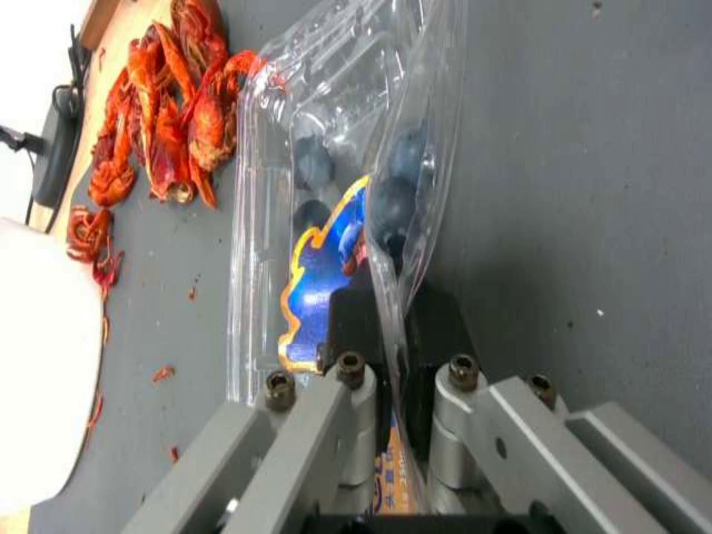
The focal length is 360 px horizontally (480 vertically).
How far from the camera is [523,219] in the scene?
11.9 centimetres

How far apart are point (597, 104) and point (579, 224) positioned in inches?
1.14

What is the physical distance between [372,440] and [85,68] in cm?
69.4

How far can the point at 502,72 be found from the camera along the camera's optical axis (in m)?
0.132

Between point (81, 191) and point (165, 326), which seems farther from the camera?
point (81, 191)

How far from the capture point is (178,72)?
26.0 centimetres

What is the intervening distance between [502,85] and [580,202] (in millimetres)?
44

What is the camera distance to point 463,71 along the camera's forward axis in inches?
5.61

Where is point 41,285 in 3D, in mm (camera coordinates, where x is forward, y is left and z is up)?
(298, 265, -11)

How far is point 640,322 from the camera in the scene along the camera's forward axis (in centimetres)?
9.6

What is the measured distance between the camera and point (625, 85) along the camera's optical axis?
10.7 cm

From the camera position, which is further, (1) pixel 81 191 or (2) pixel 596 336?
(1) pixel 81 191

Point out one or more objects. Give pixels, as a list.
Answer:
- clear lid (337, 104)

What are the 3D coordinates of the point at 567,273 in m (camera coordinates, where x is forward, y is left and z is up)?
(0.109, -0.063, -0.001)

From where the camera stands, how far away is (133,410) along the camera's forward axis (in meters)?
0.293

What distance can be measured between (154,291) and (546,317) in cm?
29.1

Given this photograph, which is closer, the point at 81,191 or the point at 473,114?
the point at 473,114

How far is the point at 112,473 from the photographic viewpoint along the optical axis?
301mm
